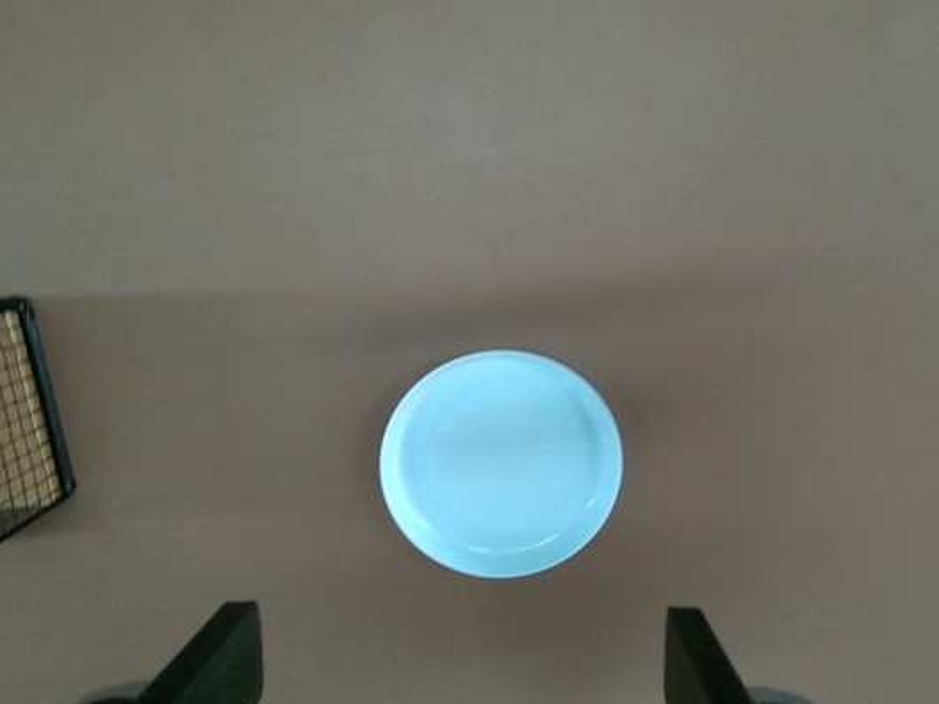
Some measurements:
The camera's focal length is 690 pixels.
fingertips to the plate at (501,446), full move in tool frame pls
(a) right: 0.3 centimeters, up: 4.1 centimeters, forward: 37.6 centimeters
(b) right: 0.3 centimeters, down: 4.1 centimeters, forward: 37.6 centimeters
b
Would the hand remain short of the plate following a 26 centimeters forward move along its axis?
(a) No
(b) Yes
b
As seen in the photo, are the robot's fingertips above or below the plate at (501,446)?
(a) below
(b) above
a
